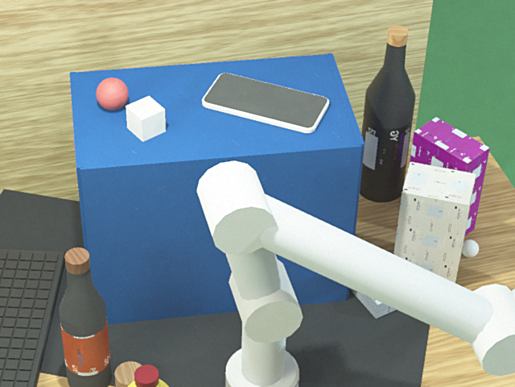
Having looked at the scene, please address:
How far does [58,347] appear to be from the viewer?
170.2 centimetres

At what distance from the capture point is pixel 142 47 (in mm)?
2087

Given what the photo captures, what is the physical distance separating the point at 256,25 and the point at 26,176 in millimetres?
495

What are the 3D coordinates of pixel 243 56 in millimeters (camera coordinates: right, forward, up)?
(-25, 2161, 243)

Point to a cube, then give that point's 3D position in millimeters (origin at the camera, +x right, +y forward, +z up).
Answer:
[146,118], at (-143, 1568, 96)

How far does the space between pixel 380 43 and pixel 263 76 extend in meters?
0.585

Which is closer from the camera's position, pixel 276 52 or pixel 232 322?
pixel 232 322

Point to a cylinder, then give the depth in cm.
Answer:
[125, 373], 163.2 cm

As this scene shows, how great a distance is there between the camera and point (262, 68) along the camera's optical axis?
1717 millimetres

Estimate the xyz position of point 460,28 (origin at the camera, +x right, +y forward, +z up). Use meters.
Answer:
(0.629, 3.778, 0.510)

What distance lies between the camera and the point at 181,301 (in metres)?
1.730

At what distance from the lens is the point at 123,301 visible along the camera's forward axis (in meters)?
1.712

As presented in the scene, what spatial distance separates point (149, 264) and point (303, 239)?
0.331m

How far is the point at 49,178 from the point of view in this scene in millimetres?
2215

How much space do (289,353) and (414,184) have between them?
0.298 meters

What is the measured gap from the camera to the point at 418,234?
5.751 feet

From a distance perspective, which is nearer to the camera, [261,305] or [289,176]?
[261,305]

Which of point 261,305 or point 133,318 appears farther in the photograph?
point 133,318

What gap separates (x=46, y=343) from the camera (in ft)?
5.581
